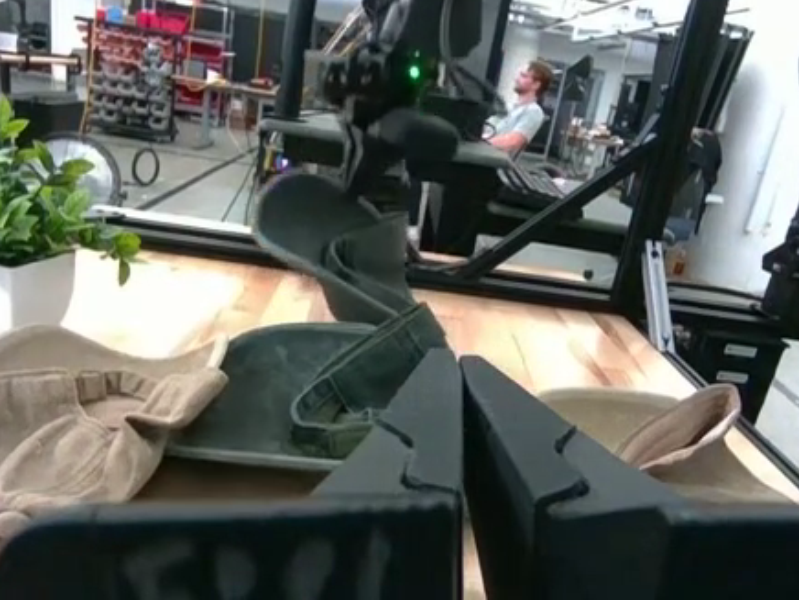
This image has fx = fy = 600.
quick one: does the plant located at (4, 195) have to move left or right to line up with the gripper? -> Right
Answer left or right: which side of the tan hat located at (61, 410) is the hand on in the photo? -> Right
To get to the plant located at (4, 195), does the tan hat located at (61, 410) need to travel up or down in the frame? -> Up
